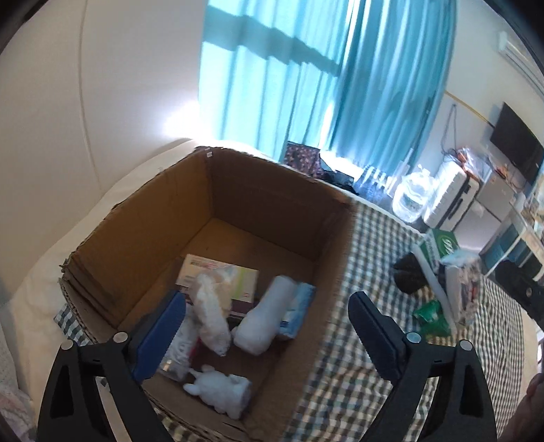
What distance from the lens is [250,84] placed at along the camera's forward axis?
77.4cm

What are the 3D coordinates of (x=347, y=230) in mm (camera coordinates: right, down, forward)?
(78, 9, 215)

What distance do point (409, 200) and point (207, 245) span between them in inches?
62.89

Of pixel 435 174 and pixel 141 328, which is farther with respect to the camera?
pixel 435 174

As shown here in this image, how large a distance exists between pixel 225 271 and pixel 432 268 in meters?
0.359

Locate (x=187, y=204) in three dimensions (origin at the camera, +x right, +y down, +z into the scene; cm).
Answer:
(-12.1, -2.4, 29.0)

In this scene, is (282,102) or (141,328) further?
(282,102)

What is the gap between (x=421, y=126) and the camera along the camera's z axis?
139.6 centimetres

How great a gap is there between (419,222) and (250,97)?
5.124 ft

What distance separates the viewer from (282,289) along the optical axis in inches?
9.99

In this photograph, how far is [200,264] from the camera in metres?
0.274

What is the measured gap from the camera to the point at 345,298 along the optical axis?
0.987ft

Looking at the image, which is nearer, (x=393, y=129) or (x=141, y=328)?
(x=141, y=328)

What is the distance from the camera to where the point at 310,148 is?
159.9 cm

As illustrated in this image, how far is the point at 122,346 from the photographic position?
56mm

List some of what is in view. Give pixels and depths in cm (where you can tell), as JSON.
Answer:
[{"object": "flat carton", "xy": [245, 282], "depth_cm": 26.7}, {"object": "white wall", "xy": [83, 99]}, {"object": "green wrapper", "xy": [432, 315], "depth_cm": 25.0}, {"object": "checked cloth", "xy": [372, 260], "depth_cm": 36.1}, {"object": "blue pack", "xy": [297, 312], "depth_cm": 24.0}, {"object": "green box", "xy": [444, 244], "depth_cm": 31.0}]

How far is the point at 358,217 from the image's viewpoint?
0.428m

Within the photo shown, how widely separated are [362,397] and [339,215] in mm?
246
